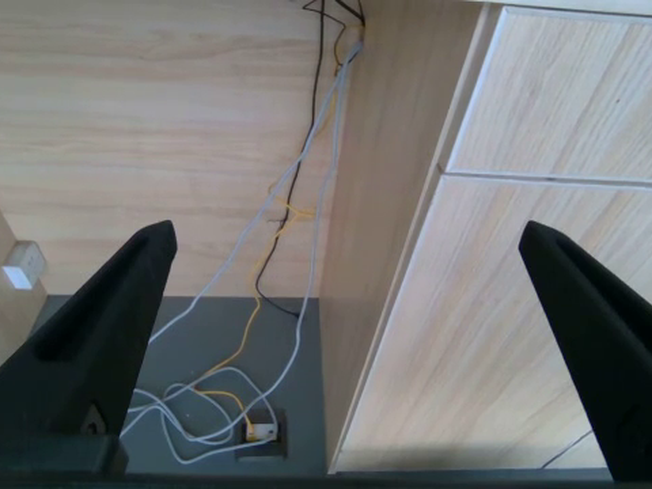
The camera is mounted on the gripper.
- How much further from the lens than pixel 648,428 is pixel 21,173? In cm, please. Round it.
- approx. 82 centimeters
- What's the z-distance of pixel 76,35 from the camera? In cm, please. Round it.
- approx. 74 centimeters
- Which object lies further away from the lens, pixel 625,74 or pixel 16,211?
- pixel 16,211
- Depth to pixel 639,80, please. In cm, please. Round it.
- approx. 31 centimeters
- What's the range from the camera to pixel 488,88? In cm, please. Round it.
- approx. 31 centimeters
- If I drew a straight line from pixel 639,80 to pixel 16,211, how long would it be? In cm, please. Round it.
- approx. 107 centimeters
